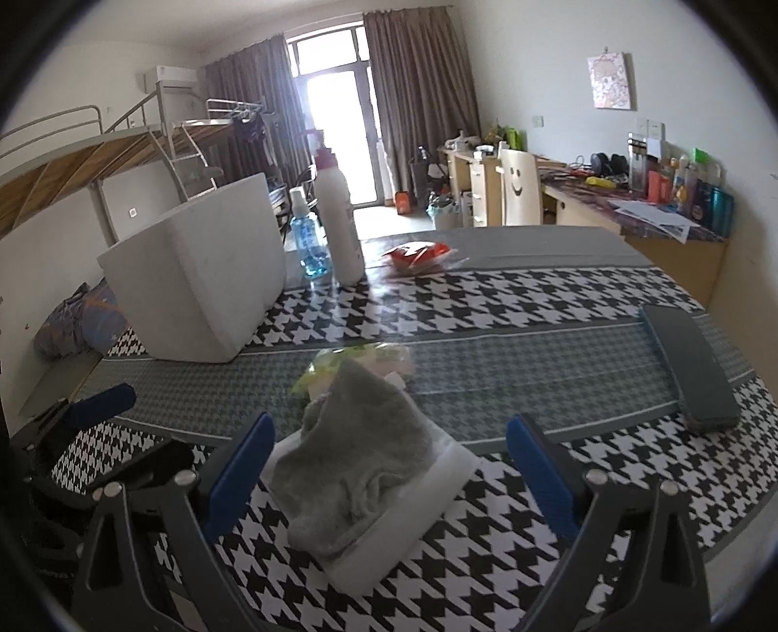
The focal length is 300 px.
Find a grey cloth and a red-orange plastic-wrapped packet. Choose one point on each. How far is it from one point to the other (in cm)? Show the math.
Grey cloth: pixel (365, 437), depth: about 17.1 cm
Red-orange plastic-wrapped packet: pixel (412, 257), depth: about 36.0 cm
Difference in the image plane: about 16.0 cm
Depth difference = 36.0 - 17.1 = 18.9 cm
Straight-line distance = sqrt(difference in the image plane^2 + depth difference^2) = sqrt(16.0^2 + 18.9^2) = 24.8 cm
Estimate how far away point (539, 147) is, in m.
1.668
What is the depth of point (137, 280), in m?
0.222
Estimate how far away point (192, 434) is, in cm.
20.6
